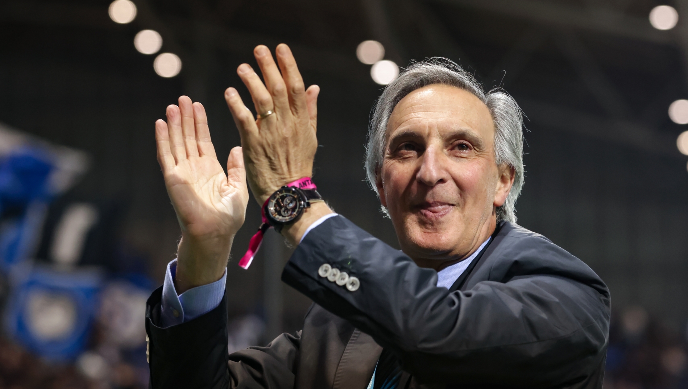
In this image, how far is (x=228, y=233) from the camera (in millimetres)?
1270

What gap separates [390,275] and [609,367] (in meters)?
9.70

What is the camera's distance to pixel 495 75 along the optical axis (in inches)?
335

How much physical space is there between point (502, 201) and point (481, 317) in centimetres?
56

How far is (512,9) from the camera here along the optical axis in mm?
7067

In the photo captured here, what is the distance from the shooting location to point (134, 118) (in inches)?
355

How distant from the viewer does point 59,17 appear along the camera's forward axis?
8641 mm

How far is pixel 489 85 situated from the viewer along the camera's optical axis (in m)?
8.30

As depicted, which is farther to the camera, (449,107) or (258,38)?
(258,38)

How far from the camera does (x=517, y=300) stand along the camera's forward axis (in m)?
1.12

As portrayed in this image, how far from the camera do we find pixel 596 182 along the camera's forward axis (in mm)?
10966

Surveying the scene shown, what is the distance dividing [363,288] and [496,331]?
8.9 inches

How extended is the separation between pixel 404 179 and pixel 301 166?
13.8 inches

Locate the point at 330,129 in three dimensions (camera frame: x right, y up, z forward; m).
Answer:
(-0.20, 0.96, 9.85)

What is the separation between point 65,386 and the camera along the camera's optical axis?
7.55 m

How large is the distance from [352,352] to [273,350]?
0.71 feet

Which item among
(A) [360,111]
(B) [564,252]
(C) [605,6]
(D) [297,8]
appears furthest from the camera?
(A) [360,111]

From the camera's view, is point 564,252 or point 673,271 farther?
point 673,271

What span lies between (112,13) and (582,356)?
828cm

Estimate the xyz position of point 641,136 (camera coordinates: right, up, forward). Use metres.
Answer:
(4.40, 0.85, 9.90)

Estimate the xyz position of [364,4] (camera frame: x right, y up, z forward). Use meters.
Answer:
(0.22, 1.99, 7.00)

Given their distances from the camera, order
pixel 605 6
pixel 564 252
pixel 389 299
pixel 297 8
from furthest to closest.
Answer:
pixel 297 8 > pixel 605 6 > pixel 564 252 > pixel 389 299
